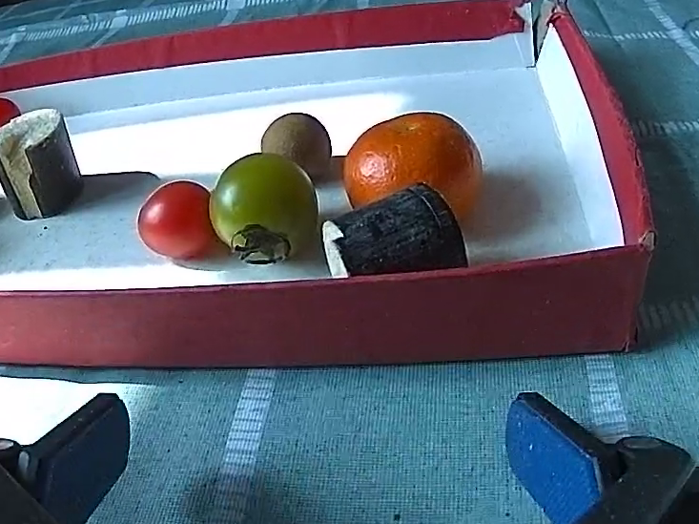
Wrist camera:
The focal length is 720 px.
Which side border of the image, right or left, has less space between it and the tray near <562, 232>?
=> right
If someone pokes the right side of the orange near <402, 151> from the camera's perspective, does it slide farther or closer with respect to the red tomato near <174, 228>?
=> closer
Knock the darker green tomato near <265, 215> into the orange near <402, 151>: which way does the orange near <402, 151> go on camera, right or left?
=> right
